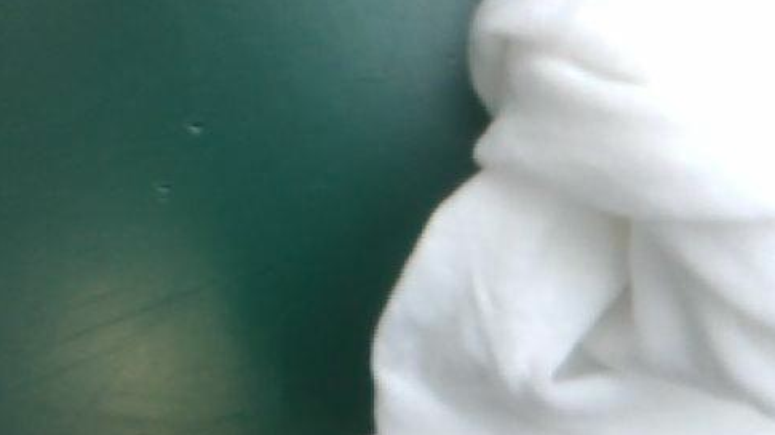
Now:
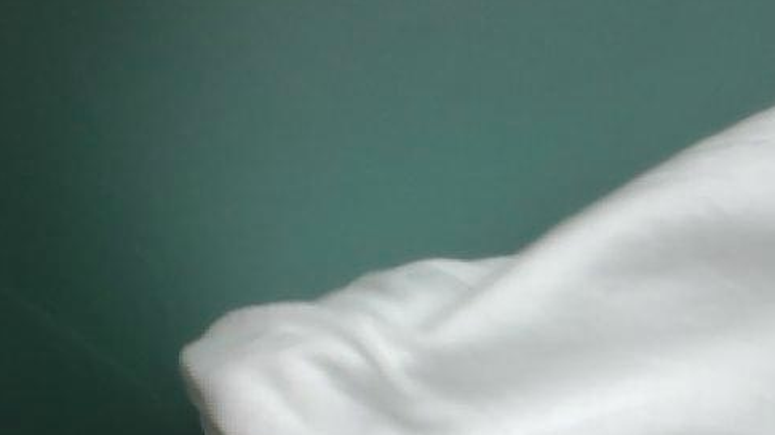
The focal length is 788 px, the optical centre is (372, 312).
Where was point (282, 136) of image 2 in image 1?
out of view
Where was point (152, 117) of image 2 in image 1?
out of view
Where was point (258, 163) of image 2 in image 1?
out of view
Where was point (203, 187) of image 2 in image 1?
out of view
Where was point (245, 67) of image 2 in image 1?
out of view
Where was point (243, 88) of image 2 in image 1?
out of view
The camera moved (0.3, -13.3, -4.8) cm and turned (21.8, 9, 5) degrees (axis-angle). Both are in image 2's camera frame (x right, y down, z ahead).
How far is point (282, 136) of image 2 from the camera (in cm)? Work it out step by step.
In image 1: out of view, so can't triangulate
Depth by eye ≈ 23.7 cm
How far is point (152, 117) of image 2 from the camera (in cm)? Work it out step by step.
In image 1: out of view, so can't triangulate
Depth by eye ≈ 23.4 cm
